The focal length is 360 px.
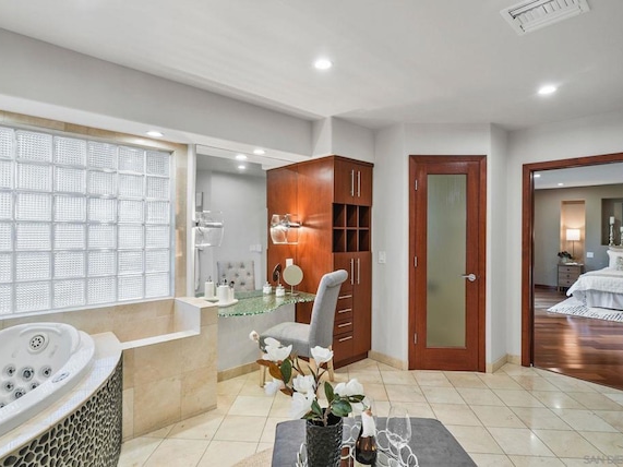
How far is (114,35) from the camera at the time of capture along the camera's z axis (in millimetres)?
2063

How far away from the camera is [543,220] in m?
8.45

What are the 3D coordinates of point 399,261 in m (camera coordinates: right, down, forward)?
(0.91, 0.29, 3.65)

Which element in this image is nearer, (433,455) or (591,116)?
(433,455)

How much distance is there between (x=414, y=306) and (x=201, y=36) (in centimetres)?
296

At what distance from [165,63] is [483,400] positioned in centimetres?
351

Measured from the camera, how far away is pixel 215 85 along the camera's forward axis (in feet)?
9.01

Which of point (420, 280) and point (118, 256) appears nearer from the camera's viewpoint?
point (118, 256)

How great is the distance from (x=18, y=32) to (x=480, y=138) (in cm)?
370

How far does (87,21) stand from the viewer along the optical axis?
6.33ft

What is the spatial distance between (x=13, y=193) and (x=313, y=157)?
2.43 m

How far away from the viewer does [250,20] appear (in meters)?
1.89

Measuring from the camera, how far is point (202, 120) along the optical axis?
285cm

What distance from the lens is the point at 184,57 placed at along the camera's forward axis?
2303 mm

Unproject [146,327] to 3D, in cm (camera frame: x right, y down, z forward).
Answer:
(-137, 79, 299)

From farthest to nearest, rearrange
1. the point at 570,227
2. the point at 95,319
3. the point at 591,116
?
the point at 570,227 > the point at 591,116 > the point at 95,319

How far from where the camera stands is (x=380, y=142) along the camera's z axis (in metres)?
3.86

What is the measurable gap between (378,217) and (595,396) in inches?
97.0

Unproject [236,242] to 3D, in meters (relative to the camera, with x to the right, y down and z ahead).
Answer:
(-0.77, 0.10, 3.68)

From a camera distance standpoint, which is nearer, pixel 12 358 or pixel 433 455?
pixel 433 455

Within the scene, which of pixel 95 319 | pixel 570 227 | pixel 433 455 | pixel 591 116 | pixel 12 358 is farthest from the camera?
pixel 570 227

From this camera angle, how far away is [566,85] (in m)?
2.67

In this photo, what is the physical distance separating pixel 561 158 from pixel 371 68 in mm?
2343
